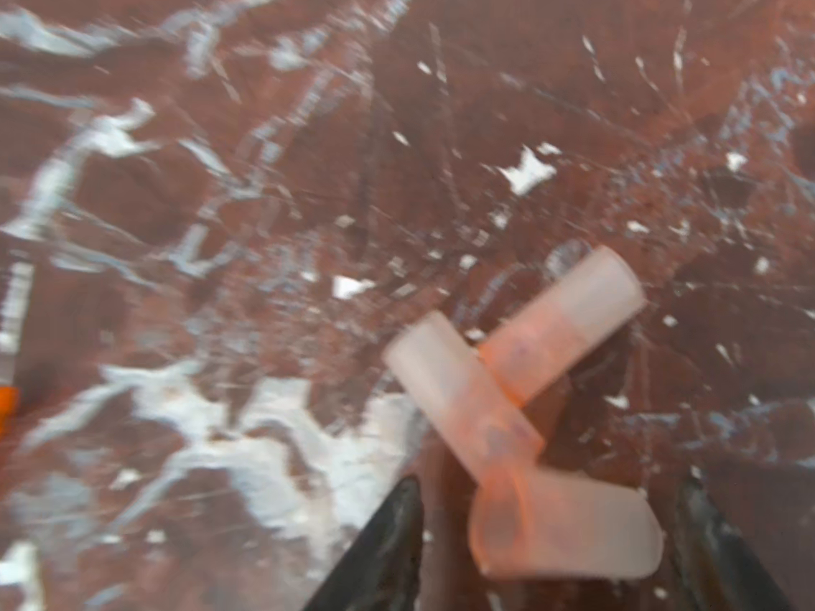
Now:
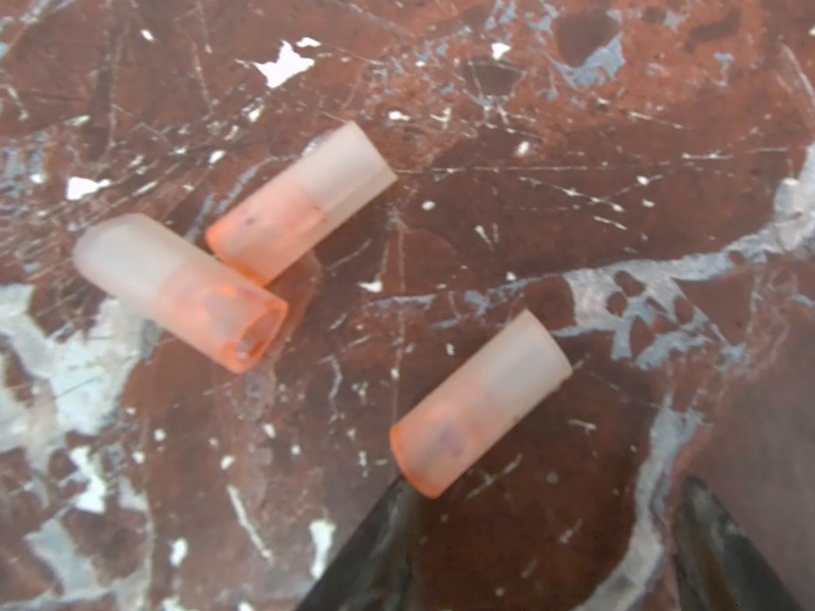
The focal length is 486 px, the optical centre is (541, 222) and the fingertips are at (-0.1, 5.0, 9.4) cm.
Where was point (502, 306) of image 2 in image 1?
[746, 431]
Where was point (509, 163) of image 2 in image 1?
[749, 280]
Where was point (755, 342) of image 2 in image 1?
out of view
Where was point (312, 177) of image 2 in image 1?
[573, 304]
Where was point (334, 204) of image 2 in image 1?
[594, 331]
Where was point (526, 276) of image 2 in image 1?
[770, 401]
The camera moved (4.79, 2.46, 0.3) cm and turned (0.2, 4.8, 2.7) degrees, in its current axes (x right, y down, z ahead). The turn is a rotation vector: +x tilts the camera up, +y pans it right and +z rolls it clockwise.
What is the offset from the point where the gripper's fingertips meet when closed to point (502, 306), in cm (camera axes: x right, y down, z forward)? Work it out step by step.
In image 1: (746, 431)
Lens distortion: small
With the camera's turn undone = (746, 431) rotated by (-0.2, -4.8, -2.7) degrees = (709, 418)
Disparity in x = 709 − 502 = 207 px
Pixels from centre = 709 − 541 = 168 px
Depth = (focal length × move right − pixels from centre × move ahead) ÷ disparity = (486 × 4.79 − 168 × 0.3) ÷ 207 = (2327.94 − 50.4) ÷ 207 = 2277.54 ÷ 207 = 11.0 cm
Right of the camera = (x − centre x) × depth ÷ focal length = (502 − 541) × 11.0 ÷ 486 = -0.9 cm
Down from the camera = (y − centre y) × depth ÷ focal length = (306 − 222) × 11.0 ÷ 486 = 1.9 cm
From the fingertips = (right, down, depth) − fingertips = (-0.9, 1.9, 11.0) − (-0.1, 5.0, 9.4) = (-0.8, -3.1, 1.6) cm
Would the fingertips close on that exact spot? no
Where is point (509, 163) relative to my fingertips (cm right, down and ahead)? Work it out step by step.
In image 1: (749, 280)
Lens distortion: small
With the camera's turn undone = (749, 280) rotated by (-0.2, -4.8, -2.7) degrees = (705, 271)
Disparity in x = 705 − 509 = 196 px
Pixels from centre = 705 − 541 = 164 px
Depth = (focal length × move right − pixels from centre × move ahead) ÷ disparity = (486 × 4.79 − 164 × 0.3) ÷ 196 = (2327.94 − 49.2) ÷ 196 = 2278.74 ÷ 196 = 11.6 cm
Right of the camera = (x − centre x) × depth ÷ focal length = (509 − 541) × 11.6 ÷ 486 = -0.8 cm
Down from the camera = (y − centre y) × depth ÷ focal length = (163 − 222) × 11.6 ÷ 486 = -1.4 cm
From the fingertips = (right, down, depth) − fingertips = (-0.8, -1.4, 11.6) − (-0.1, 5.0, 9.4) = (-0.7, -6.4, 2.2) cm
Would the fingertips close on that exact spot? no
